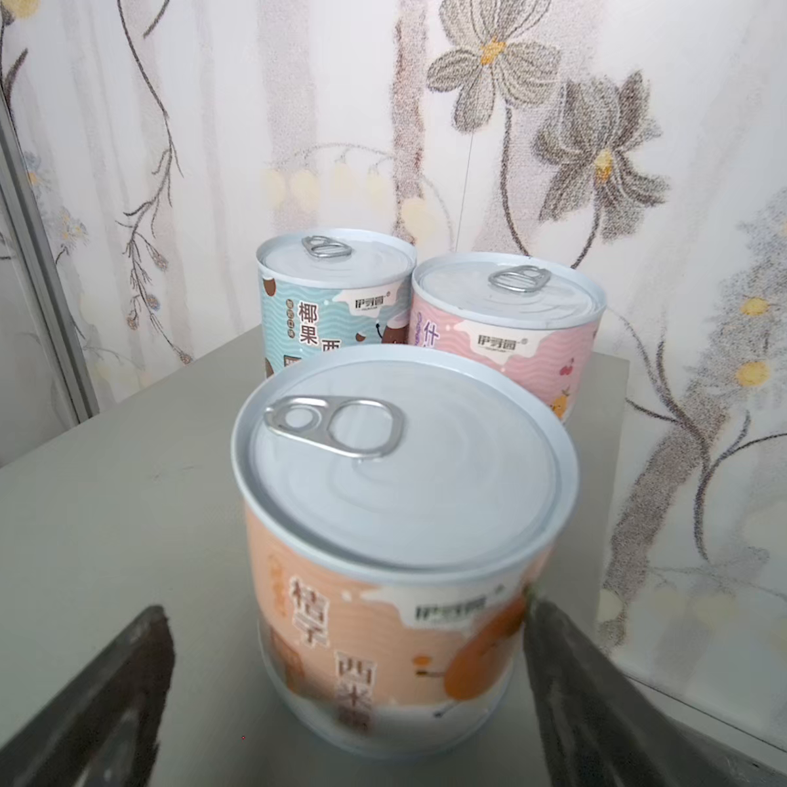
> Work out how the tool tip must move in its own frame to touch the can at (406, 468).
1.4 cm to the right, 2.9 cm up, 1.5 cm forward.
